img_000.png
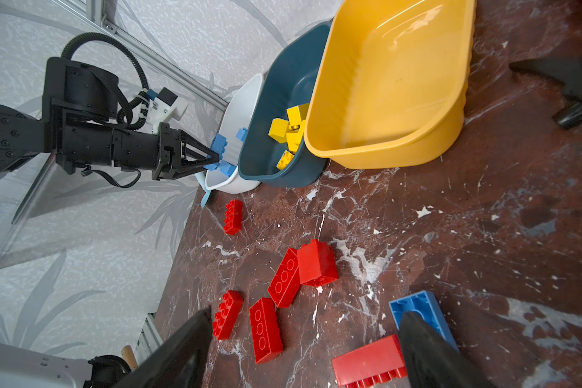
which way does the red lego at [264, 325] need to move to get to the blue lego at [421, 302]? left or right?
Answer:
right
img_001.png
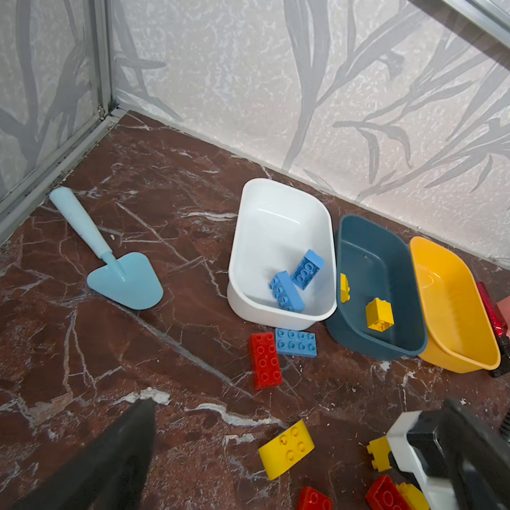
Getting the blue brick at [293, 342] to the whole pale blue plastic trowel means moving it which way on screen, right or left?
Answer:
left
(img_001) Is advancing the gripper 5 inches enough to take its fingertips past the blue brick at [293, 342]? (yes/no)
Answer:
no
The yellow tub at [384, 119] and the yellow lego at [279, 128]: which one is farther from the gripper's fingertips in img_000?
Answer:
the yellow lego
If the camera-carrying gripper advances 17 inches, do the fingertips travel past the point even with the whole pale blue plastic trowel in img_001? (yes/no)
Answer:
yes
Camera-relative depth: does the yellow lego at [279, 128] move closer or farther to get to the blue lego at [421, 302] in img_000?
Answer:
closer
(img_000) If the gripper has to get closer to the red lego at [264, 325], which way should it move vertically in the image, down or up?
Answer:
down
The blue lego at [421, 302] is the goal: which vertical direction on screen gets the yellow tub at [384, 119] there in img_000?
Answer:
down
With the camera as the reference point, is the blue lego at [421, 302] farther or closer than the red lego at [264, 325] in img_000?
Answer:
closer
